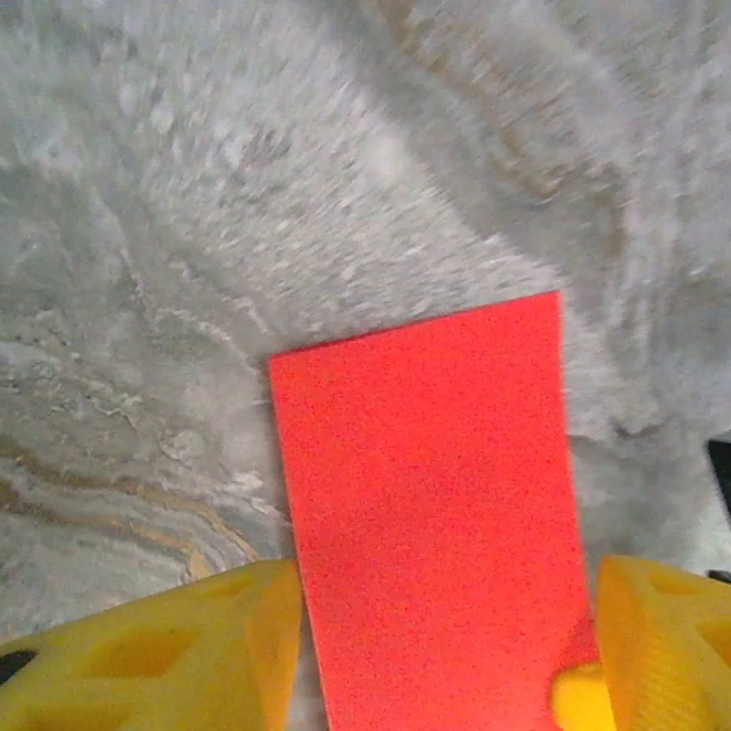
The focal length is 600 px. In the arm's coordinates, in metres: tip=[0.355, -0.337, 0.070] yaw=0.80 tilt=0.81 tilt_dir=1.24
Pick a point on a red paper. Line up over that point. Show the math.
Red paper: pixel (424, 445)
Going straight down, the gripper lands at: (290, 509)
Offset right in the picture ≈ 0.036 m
Offset up in the picture ≈ 0.009 m
Picture right, in the arm's axes = (cos(yaw), sin(yaw)) = (cos(0.80), sin(0.80)) = (0.697, 0.717)
Picture up, in the arm's axes = (-sin(yaw), cos(yaw)) = (-0.717, 0.697)
Move = offset right × picture right + offset up × picture up = 0.036 × (0.697, 0.717) + 0.009 × (-0.717, 0.697) = (0.019, 0.032) m
Target = tip + move = (0.355, -0.337) + (0.019, 0.032) = (0.374, -0.305) m
Distance to move = √(0.019² + 0.032²) = 0.037 m
Lined up already (within 0.02 m)? 0.037 ≥ 0.02, so no
